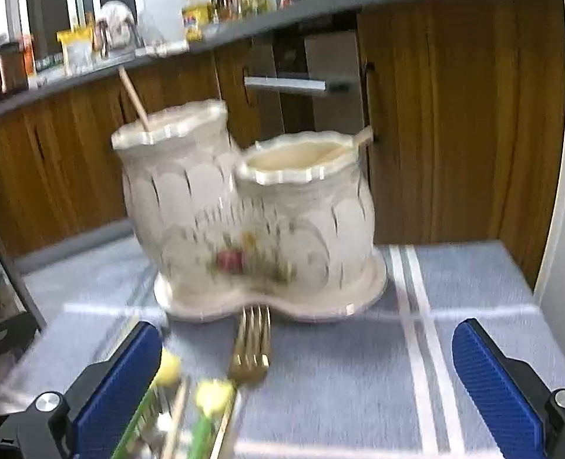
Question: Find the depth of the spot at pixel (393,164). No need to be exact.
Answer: ~0.60 m.

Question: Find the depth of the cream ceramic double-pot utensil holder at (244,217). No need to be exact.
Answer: ~0.22 m.

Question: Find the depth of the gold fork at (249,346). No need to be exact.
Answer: ~0.24 m.

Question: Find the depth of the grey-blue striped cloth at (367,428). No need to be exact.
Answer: ~0.18 m.

